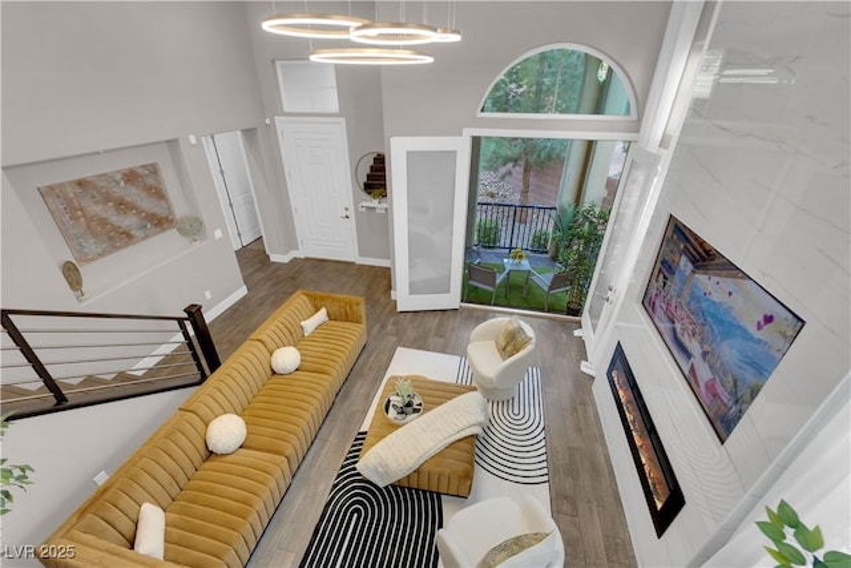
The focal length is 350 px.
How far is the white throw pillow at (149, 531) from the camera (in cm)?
212.6
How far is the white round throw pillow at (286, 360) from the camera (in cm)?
348.6
